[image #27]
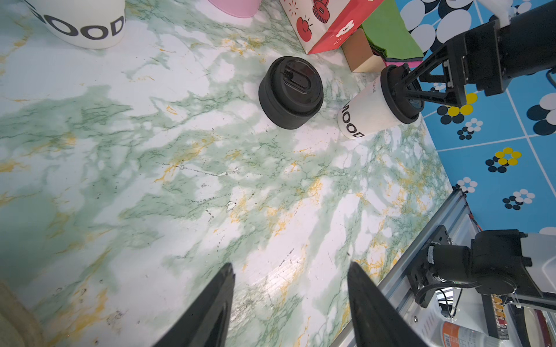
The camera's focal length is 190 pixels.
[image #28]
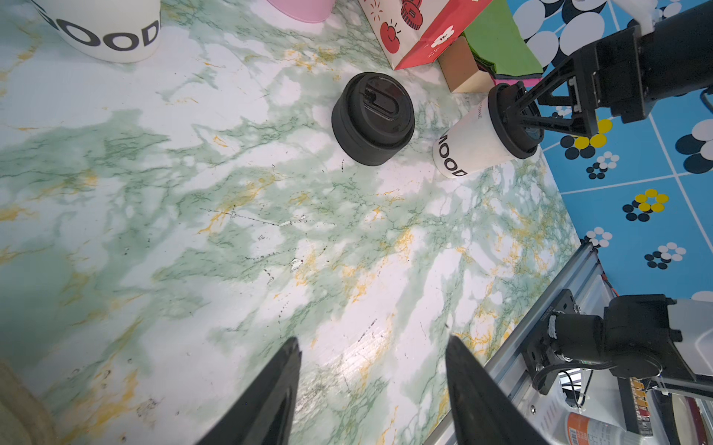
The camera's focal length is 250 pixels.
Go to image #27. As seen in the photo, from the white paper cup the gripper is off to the right.
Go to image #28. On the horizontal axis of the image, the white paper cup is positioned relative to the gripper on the left.
